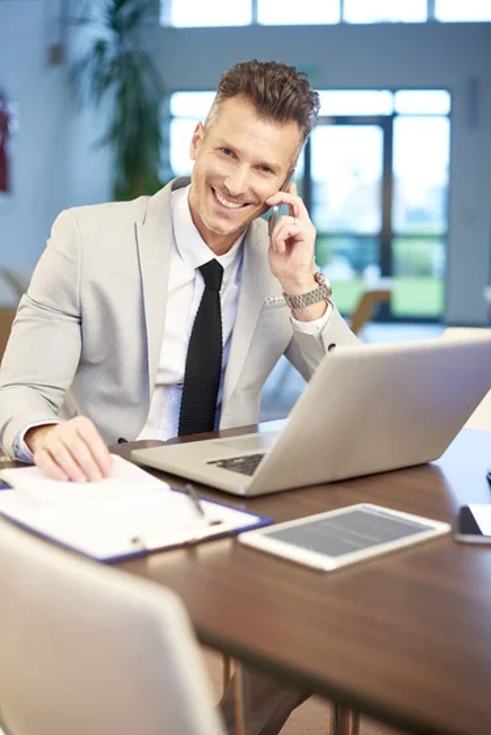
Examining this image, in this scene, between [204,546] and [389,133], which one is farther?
[389,133]

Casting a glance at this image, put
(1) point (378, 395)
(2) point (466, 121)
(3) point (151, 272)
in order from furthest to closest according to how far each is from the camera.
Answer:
(2) point (466, 121) > (3) point (151, 272) > (1) point (378, 395)

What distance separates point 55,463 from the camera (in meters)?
1.26

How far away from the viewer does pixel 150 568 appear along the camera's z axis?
97 centimetres

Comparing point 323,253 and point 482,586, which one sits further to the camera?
point 323,253

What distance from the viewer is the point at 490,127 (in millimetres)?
11899

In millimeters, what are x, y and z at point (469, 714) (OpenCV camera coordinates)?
(160, 249, 684)

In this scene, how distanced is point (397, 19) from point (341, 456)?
11.6 m

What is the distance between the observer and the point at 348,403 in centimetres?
121

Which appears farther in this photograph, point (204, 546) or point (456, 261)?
point (456, 261)

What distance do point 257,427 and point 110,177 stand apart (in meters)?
10.7

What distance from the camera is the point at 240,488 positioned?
1254mm

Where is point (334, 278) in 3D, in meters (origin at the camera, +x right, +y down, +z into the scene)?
(1.17, -1.17, 12.58)

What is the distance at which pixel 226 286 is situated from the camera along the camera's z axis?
6.76 feet

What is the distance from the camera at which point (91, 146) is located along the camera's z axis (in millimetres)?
11124

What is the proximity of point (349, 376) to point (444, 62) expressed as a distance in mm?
11646

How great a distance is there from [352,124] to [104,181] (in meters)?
3.27

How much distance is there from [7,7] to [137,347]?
25.6ft

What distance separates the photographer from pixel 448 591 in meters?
0.94

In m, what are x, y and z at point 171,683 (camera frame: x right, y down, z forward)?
(-0.05, 0.19, 0.59)

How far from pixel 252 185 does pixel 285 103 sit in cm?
17

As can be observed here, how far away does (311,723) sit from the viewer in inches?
87.6

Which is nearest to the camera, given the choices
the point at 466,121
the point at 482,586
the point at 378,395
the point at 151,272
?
the point at 482,586
